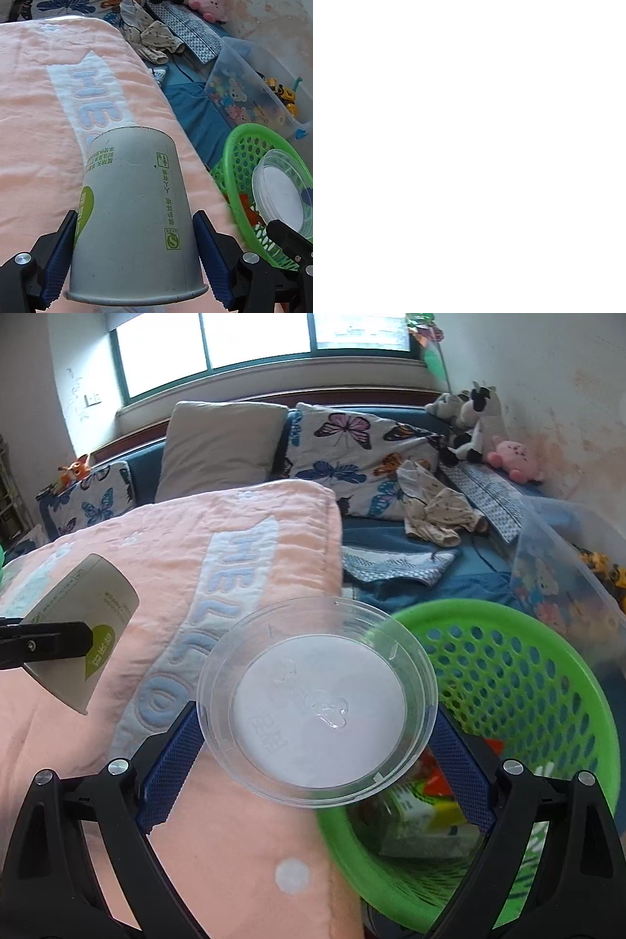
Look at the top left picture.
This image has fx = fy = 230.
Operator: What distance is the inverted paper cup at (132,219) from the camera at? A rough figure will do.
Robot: Looks like 9 cm.
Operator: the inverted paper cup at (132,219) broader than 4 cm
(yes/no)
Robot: yes
